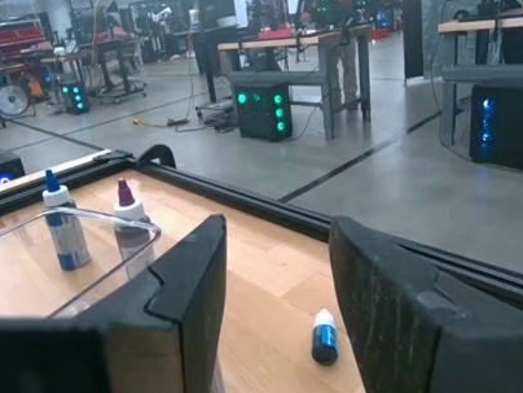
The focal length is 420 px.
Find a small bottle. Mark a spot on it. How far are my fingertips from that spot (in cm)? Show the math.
Where the fingertips would meet: at (275, 241), depth: about 10.9 cm
Small bottle: at (324, 335), depth: about 30.9 cm
Forward = object depth - fingertip depth = 30.9 - 10.9 = 20.0 cm
Right of the fingertips: about 5.6 cm
Down from the fingertips: about 10.4 cm
Distance = sqrt(forward^2 + right^2 + down^2) = sqrt(20.0^2 + 5.6^2 + 10.4^2) = 23.2 cm
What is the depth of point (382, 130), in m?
3.39
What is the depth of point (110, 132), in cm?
461.4
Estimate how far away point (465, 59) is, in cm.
278.9
